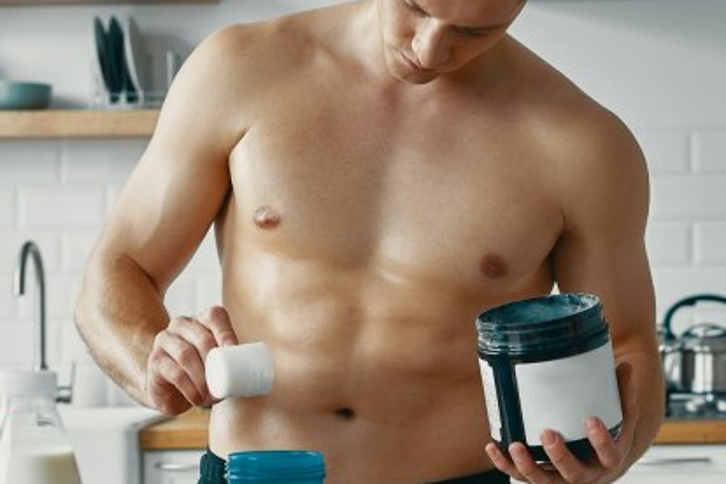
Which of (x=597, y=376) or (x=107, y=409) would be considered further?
(x=107, y=409)

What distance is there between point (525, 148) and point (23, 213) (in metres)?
2.21

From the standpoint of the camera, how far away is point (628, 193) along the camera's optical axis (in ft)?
6.71

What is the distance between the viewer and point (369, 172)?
6.72 feet

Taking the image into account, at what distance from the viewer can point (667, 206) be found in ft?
12.7

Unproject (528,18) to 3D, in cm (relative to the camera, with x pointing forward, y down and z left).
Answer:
(391, -56, -41)

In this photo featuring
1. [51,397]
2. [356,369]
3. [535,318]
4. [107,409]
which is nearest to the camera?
[51,397]

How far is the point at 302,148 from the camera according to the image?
2.05 metres

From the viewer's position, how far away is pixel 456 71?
2.09m

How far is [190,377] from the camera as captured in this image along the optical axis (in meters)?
1.52

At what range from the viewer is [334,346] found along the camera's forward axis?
201 centimetres

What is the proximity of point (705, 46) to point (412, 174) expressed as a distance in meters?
2.05

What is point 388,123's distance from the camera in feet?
6.81

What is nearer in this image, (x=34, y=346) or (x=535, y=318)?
(x=535, y=318)

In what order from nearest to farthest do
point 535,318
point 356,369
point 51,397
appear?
point 51,397 < point 535,318 < point 356,369

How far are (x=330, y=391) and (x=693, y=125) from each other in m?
2.13

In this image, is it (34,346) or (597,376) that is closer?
(597,376)

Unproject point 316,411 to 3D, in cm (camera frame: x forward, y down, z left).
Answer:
(200, 22, 6)

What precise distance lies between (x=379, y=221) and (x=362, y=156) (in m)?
0.09

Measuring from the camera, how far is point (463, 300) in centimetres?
202

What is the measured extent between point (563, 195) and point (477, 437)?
33 cm

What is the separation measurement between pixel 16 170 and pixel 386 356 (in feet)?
7.21

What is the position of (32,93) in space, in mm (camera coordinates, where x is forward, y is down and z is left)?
(3858, -363, 809)
